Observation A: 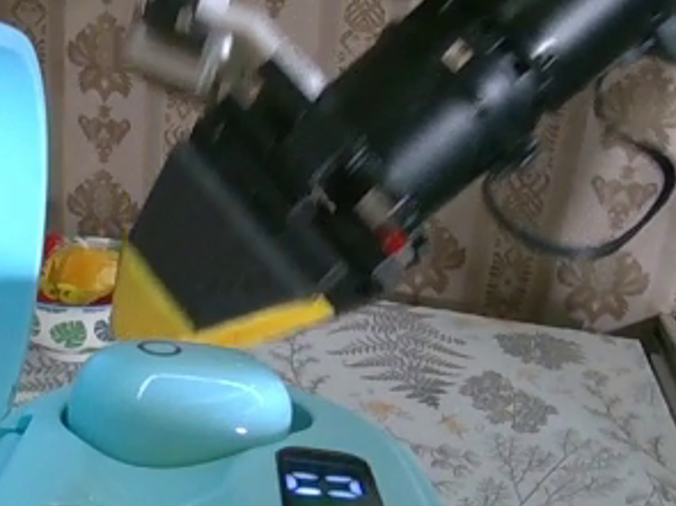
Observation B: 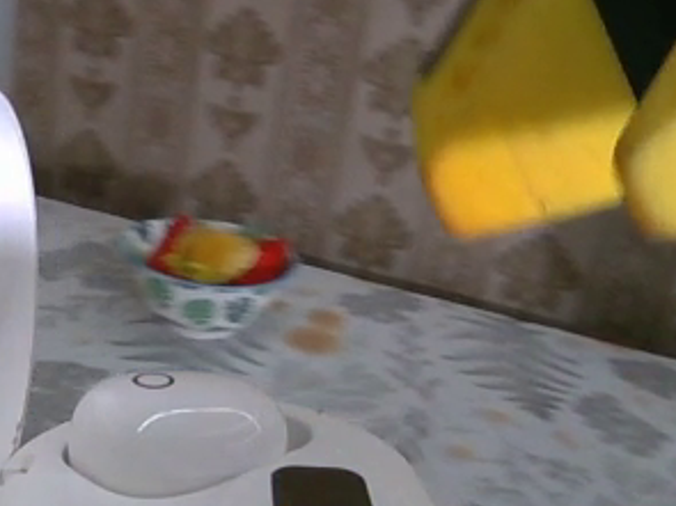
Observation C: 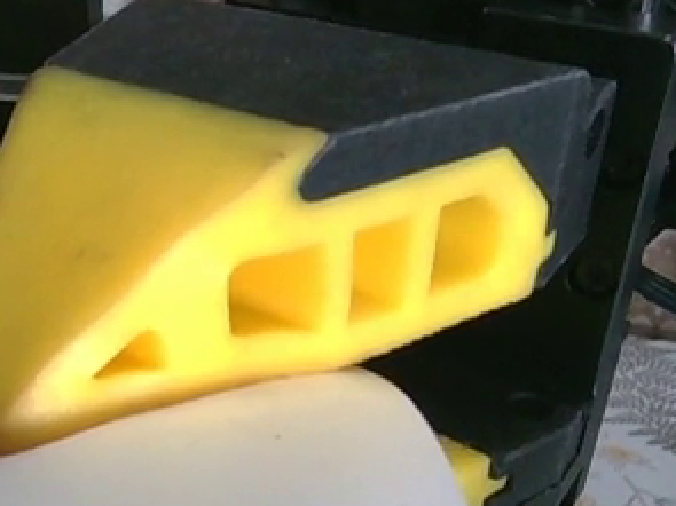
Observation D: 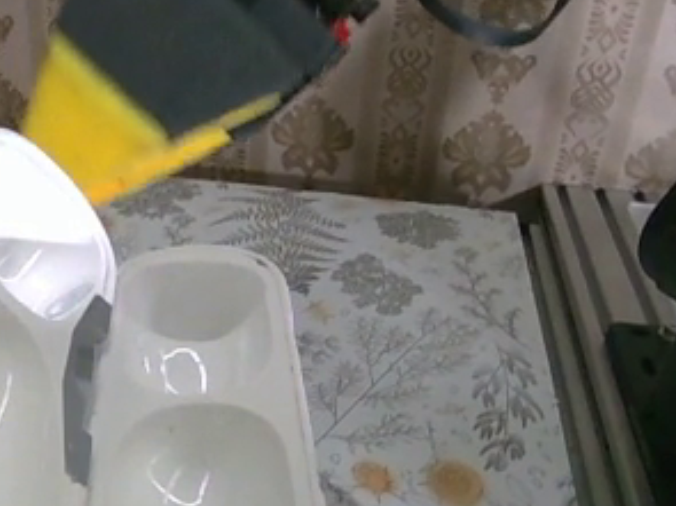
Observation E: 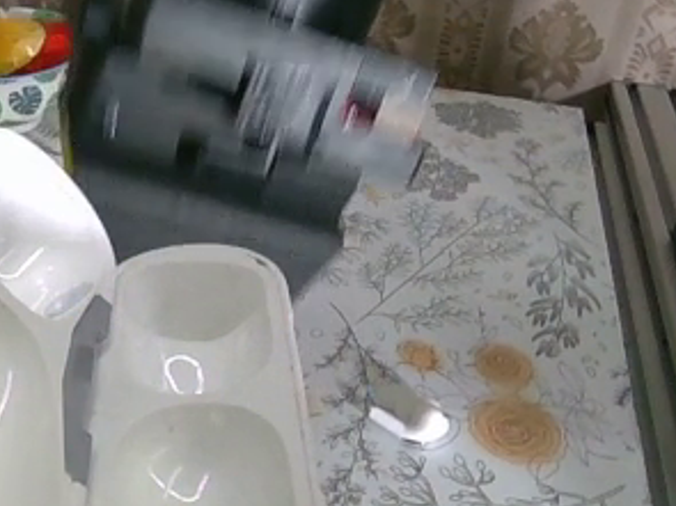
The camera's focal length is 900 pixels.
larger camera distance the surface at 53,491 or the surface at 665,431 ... the surface at 665,431
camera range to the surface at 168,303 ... 0.10 meters
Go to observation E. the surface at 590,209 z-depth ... 0.56 meters
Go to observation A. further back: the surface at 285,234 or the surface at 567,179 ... the surface at 567,179
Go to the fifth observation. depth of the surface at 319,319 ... 0.44 meters
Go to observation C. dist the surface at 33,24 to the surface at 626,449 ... 0.46 meters
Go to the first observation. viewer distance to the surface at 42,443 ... 0.08 meters
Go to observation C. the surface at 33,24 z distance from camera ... 0.16 meters
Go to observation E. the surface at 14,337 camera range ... 0.08 meters
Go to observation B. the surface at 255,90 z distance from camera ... 0.78 meters
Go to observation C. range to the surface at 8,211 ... 0.08 meters
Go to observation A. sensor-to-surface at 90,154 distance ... 0.76 meters
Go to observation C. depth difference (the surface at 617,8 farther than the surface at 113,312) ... 0.05 meters
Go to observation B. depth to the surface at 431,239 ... 0.79 meters
